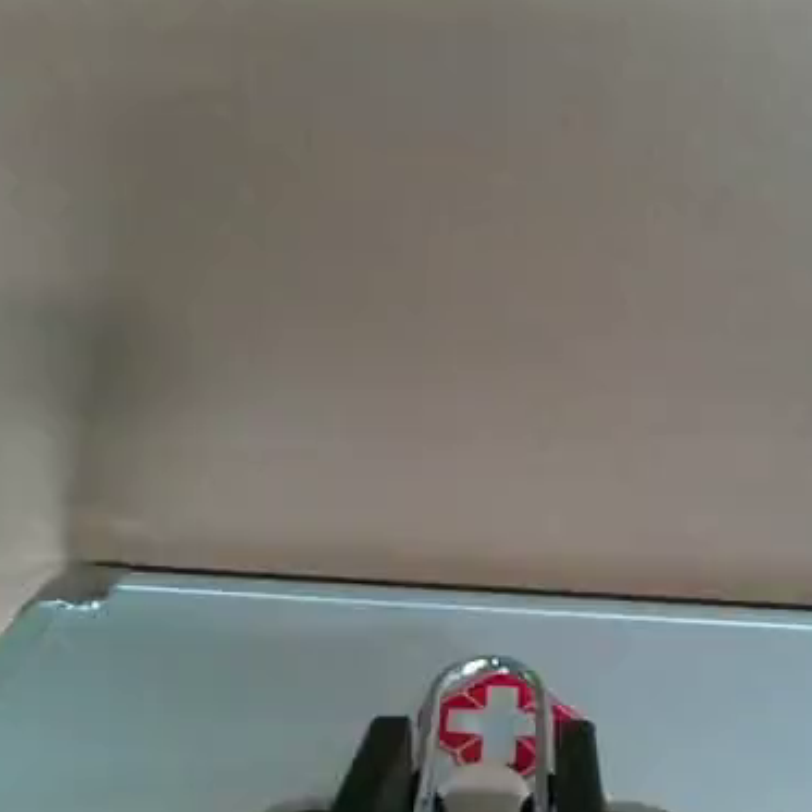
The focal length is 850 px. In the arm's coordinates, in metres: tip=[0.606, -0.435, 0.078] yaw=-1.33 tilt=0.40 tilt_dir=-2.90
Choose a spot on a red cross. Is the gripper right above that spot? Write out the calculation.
Red cross: pixel (486, 726)
Where the gripper would land: (486, 764)
Gap right in the picture: about -0.001 m
Gap up in the picture: about -0.010 m (measured parallel to the ground, though from here the point appears above the landing spot)
Picture right, in the arm's axes = (cos(yaw), sin(yaw)) = (cos(-1.33), sin(-1.33)) = (0.238, -0.971)
Picture up, in the arm's axes = (-sin(yaw), cos(yaw)) = (0.971, 0.238)
Move = gap right * picture right + gap up * picture up = -0.001 * (0.238, -0.971) + (-0.010) * (0.971, 0.238) = (-0.010, -0.001) m
Target = tip + move = (0.606, -0.435) + (-0.010, -0.001) = (0.596, -0.436) m
Distance to move = sqrt((-0.010)^2 + (-0.001)^2) = 0.010 m
Lined up (within 0.02 m)? 0.010 < 0.02, so yes
